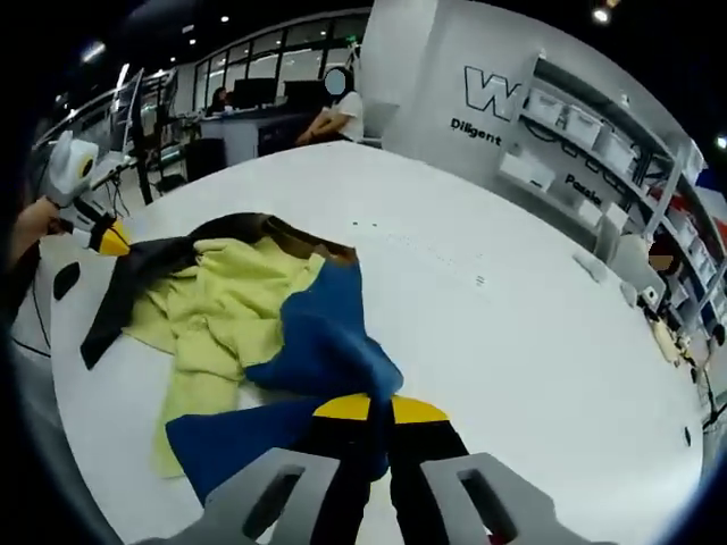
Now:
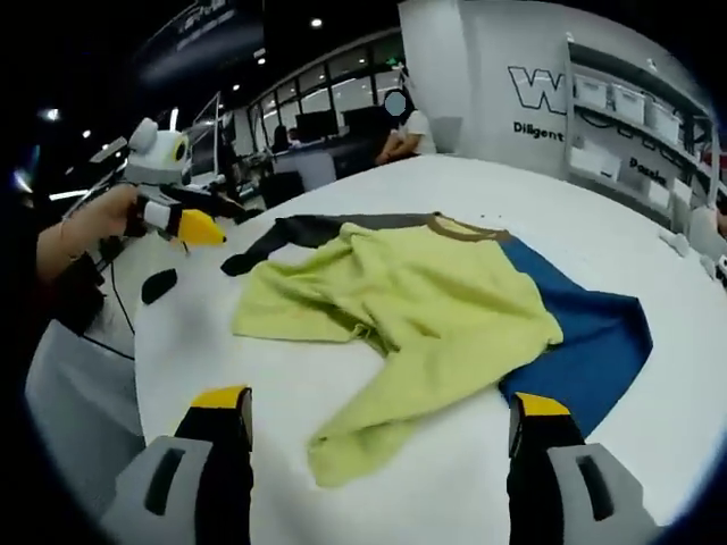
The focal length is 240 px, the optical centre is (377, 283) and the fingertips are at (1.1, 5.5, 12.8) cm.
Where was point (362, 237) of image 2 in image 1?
[216, 251]
